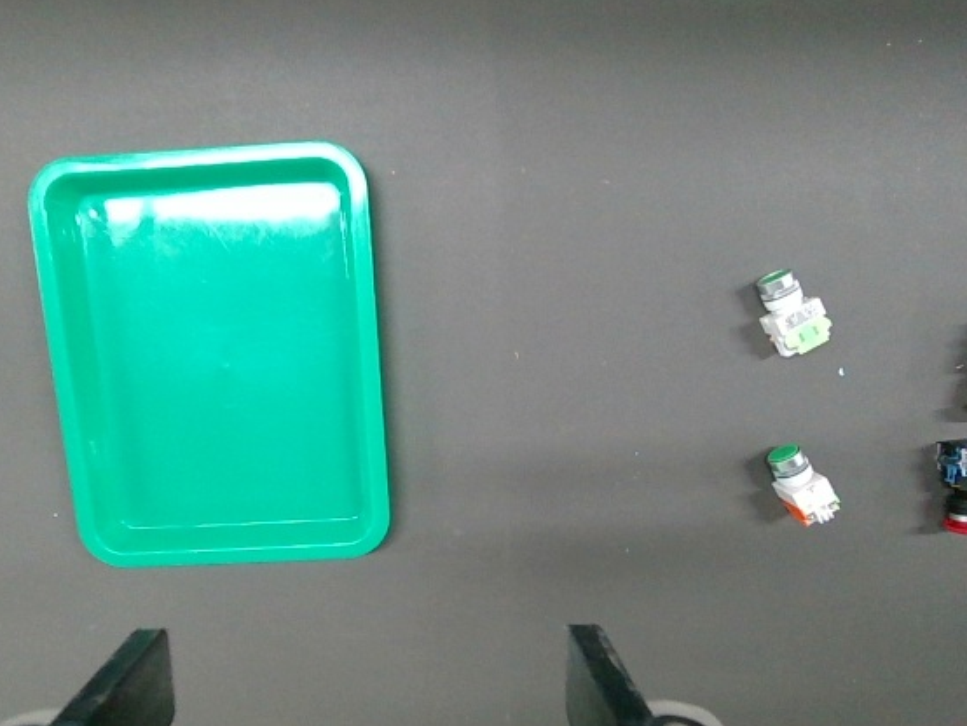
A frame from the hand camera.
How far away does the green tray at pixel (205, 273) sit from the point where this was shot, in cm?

55.3 cm

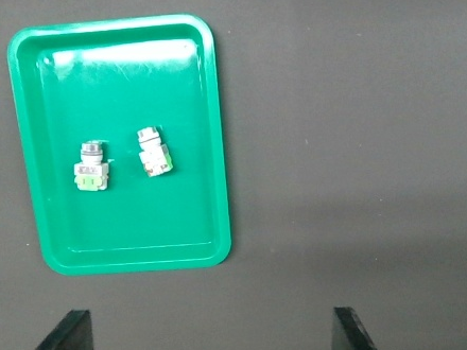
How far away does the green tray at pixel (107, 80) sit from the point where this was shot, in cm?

54.9 cm

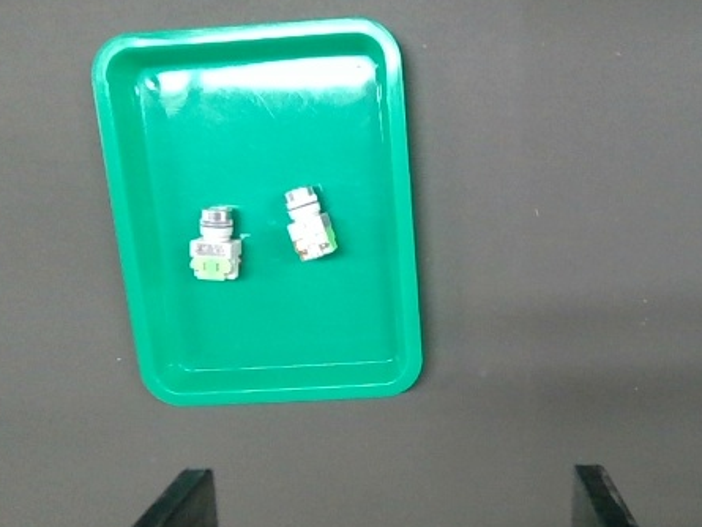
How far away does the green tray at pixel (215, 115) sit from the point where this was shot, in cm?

54.7 cm

